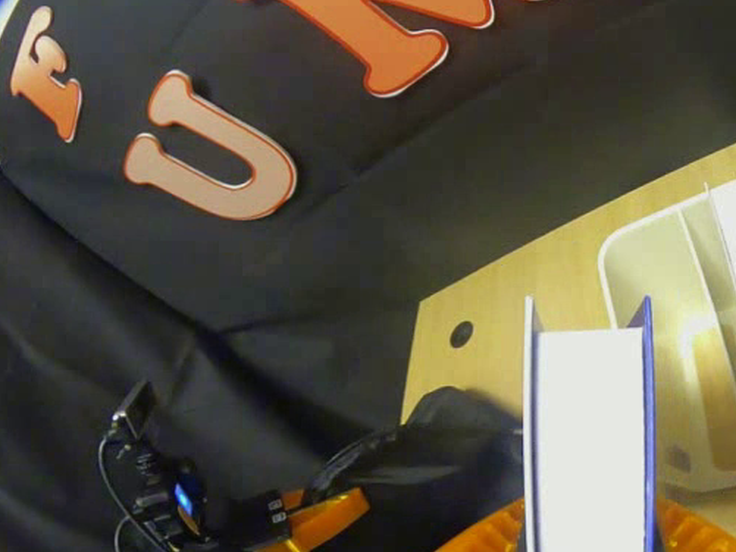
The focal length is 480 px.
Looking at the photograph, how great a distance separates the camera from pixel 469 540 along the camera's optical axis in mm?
107

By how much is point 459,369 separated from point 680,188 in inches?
18.92

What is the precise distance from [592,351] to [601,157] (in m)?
0.579

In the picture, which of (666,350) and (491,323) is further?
(491,323)

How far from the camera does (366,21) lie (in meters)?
0.468

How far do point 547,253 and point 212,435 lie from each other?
2.563 feet

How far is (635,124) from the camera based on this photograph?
0.525 m

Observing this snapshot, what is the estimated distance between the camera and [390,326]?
1.108m

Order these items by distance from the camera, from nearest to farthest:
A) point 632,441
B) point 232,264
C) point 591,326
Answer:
point 632,441 < point 591,326 < point 232,264

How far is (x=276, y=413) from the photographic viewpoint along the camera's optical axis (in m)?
0.980

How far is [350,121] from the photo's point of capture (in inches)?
24.00

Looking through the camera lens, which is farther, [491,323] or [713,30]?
[491,323]

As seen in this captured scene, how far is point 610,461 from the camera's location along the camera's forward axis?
4.06 inches

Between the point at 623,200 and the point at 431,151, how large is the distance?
1.018 feet

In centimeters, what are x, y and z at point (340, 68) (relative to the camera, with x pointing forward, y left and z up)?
(53.4, 5.9, 28.1)

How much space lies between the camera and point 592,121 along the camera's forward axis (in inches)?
21.14

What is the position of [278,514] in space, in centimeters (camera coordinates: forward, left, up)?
(37.7, 10.3, -23.1)

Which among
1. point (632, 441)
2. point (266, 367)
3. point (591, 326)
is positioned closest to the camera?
point (632, 441)

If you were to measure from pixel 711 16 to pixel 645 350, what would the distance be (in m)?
0.513

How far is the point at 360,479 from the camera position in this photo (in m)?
0.407

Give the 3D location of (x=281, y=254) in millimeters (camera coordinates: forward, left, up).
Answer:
(902, 170, 46)

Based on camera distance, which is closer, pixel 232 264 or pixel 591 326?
pixel 591 326

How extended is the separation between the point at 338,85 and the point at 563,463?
563 millimetres
